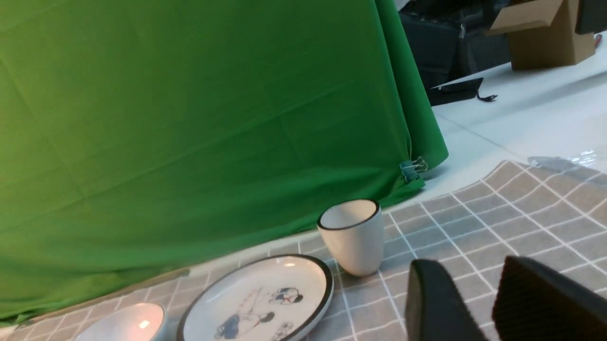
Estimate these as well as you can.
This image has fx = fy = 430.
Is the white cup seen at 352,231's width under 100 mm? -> yes
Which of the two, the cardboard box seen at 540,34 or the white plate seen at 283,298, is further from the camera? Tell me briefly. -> Looks like the cardboard box.
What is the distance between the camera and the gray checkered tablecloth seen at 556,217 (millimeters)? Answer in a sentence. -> The gray checkered tablecloth seen at 556,217 sits about 506 mm away.
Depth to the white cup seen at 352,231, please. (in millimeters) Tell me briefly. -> 482 mm or so.
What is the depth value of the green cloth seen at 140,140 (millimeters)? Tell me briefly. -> About 641 mm from the camera.
